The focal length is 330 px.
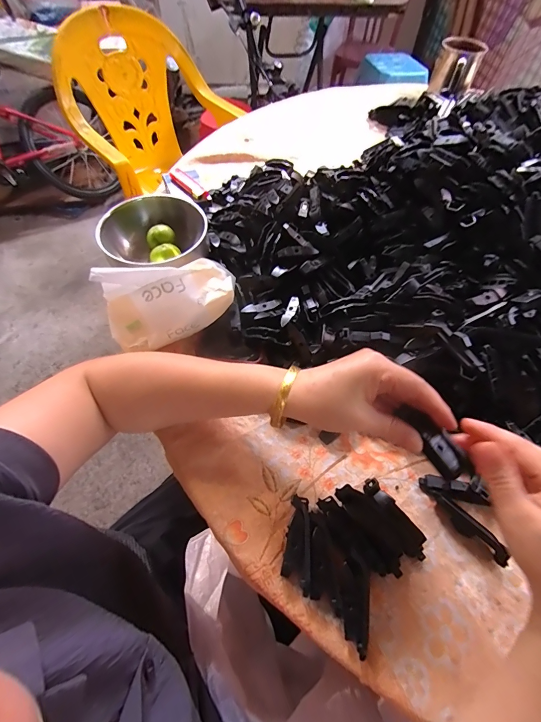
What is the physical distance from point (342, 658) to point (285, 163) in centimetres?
66.3

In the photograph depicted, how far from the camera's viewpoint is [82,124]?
977mm

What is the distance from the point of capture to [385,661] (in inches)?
10.21

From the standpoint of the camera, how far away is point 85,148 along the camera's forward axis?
58.22 inches

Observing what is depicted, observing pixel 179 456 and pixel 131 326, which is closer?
pixel 179 456

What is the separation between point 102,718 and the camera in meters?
0.225

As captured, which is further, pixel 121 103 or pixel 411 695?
pixel 121 103

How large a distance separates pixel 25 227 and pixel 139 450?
122.2cm

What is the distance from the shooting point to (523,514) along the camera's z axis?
0.693ft

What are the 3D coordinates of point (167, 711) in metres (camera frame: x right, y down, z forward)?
(-0.080, 0.274, 0.260)

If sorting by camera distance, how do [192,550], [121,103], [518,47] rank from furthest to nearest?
[518,47] → [121,103] → [192,550]

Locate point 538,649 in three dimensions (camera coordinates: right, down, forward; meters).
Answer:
(0.170, 0.182, 0.211)

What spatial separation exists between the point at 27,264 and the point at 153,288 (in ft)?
4.518

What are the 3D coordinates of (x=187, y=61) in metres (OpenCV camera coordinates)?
(-0.282, -1.017, 1.128)

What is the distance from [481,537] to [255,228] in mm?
413

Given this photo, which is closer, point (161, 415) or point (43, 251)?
point (161, 415)

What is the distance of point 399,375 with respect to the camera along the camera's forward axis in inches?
9.62

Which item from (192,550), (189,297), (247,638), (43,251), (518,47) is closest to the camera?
(189,297)

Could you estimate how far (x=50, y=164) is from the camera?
4.633 feet

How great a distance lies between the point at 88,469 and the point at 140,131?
3.883 feet

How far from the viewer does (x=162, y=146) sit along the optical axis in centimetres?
127.7

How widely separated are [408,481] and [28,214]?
1853 mm

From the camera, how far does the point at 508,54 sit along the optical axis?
1.893 metres
